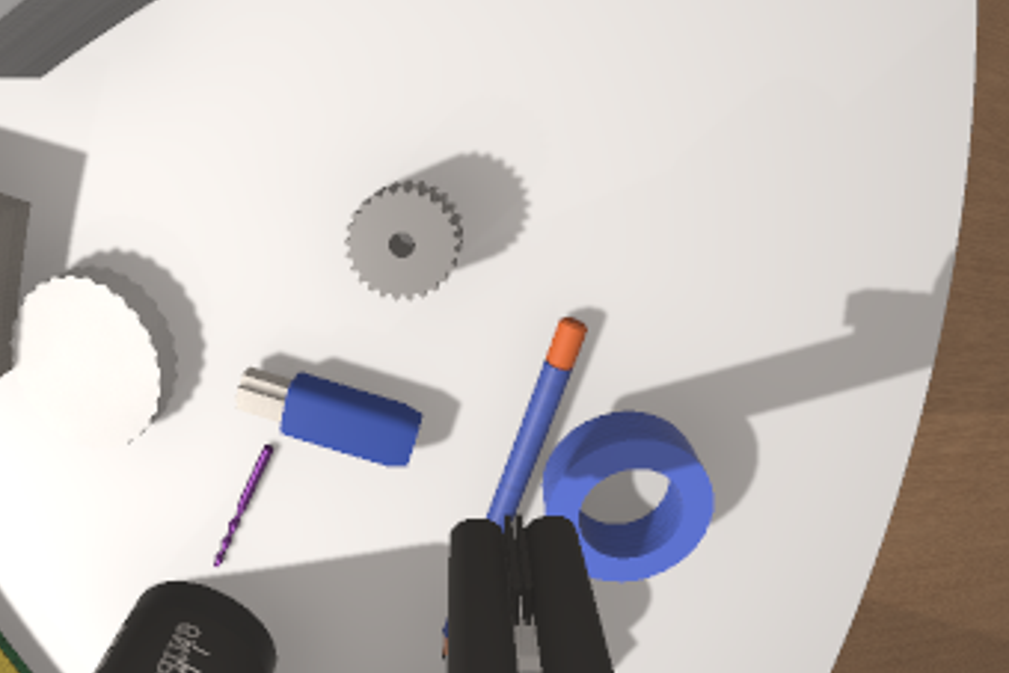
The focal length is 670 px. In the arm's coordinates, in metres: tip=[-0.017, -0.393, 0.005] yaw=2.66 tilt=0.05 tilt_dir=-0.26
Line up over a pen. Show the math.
Pen: at (535, 425)
Going straight down, the gripper lands at: (509, 460)
Error right in the image ≈ 0.007 m
Error up in the image ≈ 0.013 m
Image right, in the arm's axes = (cos(yaw), sin(yaw)) = (cos(2.66), sin(2.66)) = (-0.886, 0.463)
Image up, in the arm's axes = (-sin(yaw), cos(yaw)) = (-0.463, -0.886)
Move = error right * image right + error up * image up = 0.007 * (-0.886, 0.463) + 0.013 * (-0.463, -0.886) = (-0.012, -0.008) m
Target = tip + move = (-0.017, -0.393) + (-0.012, -0.008) = (-0.029, -0.401) m
Distance to move = sqrt((-0.012)^2 + (-0.008)^2) = 0.014 m
Lined up before the move (within 0.02 m)? 0.014 < 0.02, so yes
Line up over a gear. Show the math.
Gear: at (411, 217)
Going straight down, the gripper lands at: (509, 460)
Error right in the image ≈ -0.025 m
Error up in the image ≈ 0.075 m
Image right, in the arm's axes = (cos(yaw), sin(yaw)) = (cos(2.66), sin(2.66)) = (-0.886, 0.463)
Image up, in the arm's axes = (-sin(yaw), cos(yaw)) = (-0.463, -0.886)
Move = error right * image right + error up * image up = -0.025 * (-0.886, 0.463) + 0.075 * (-0.463, -0.886) = (-0.013, -0.078) m
Target = tip + move = (-0.017, -0.393) + (-0.013, -0.078) = (-0.030, -0.471) m
Distance to move = sqrt((-0.013)^2 + (-0.078)^2) = 0.079 m
Lined up before the move (within 0.02 m)? 0.079 >= 0.02, so no
